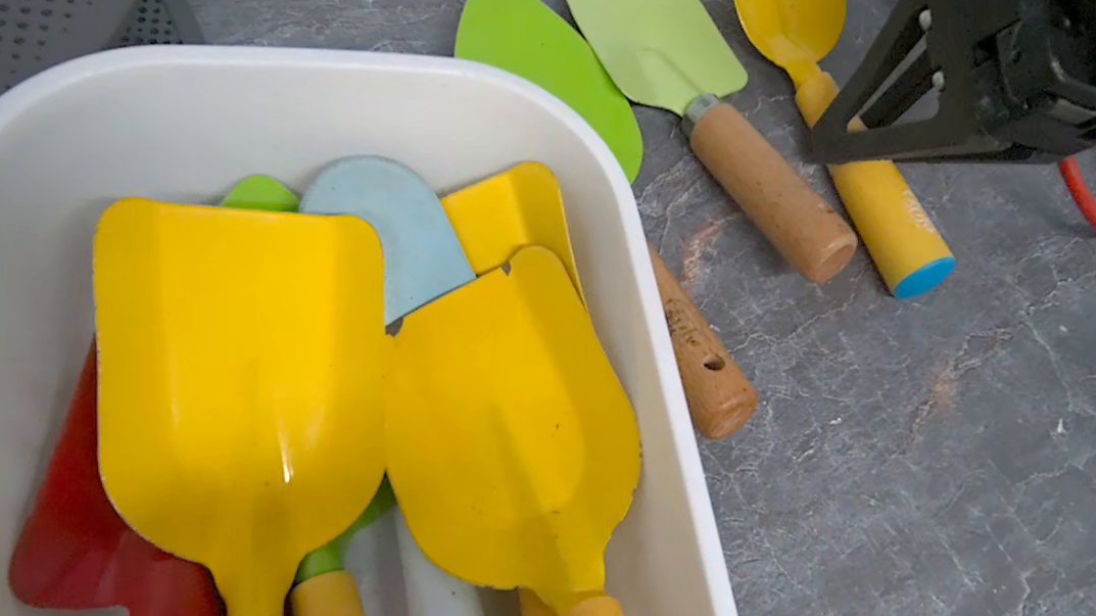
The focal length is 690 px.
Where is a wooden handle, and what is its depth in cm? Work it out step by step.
Pixel: (796, 219)
Edges: (702, 114), (841, 269)
Size in the image = √((841 - 702)² + (269 - 114)²) = 208 px
Physical size ≈ 8.3 cm
Depth = focal length · physical size / size in the image = 690 · 8.3 / 208 = 27.5 cm
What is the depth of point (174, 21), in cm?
25.2
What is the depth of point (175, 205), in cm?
17.2
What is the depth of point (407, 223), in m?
0.205
